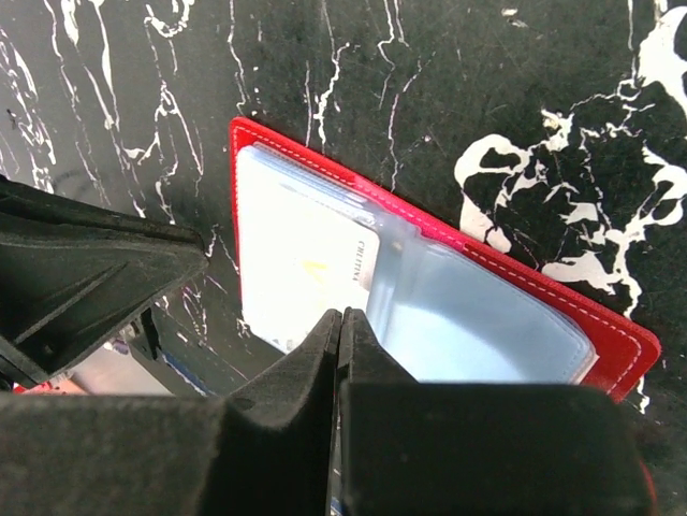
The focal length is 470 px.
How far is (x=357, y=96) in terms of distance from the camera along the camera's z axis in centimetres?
14.1

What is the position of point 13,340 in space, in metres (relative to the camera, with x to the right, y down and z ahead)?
(-0.122, 0.030, 0.176)

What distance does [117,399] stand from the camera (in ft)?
0.111

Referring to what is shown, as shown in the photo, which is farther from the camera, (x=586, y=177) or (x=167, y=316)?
(x=167, y=316)

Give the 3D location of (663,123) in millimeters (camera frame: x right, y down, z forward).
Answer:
(67, -28, 94)

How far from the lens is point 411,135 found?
0.136m

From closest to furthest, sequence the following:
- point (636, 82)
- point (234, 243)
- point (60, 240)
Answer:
1. point (636, 82)
2. point (60, 240)
3. point (234, 243)

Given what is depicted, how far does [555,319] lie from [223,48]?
0.144m

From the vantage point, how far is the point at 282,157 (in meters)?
0.170

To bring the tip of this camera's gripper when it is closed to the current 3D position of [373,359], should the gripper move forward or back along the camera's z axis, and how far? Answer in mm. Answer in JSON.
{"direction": "back", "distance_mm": 52}

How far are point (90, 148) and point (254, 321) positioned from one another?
158mm

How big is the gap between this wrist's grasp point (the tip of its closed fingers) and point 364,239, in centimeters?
2.6

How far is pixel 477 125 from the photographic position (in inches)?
4.77

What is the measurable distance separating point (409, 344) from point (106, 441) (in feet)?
0.464

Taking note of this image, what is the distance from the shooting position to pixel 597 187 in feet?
0.356

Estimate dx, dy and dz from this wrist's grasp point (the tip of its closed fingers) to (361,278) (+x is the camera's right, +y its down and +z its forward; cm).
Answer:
(0.7, -1.2, 1.3)

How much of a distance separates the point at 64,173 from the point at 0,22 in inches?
3.73

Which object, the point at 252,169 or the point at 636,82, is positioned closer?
the point at 636,82

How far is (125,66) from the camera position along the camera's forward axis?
0.708ft

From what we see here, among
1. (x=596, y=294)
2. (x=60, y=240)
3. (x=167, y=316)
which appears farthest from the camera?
(x=167, y=316)

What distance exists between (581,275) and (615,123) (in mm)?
41

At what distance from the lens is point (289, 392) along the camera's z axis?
0.261 ft

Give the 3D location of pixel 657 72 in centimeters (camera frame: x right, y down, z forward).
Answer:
(6.4, -3.7, 9.1)

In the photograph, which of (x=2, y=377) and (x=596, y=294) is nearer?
(x=596, y=294)

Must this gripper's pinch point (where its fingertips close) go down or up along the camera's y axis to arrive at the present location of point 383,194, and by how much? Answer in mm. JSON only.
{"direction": "up", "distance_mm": 40}

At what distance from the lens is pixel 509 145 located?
11.8 cm

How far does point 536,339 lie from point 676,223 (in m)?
0.049
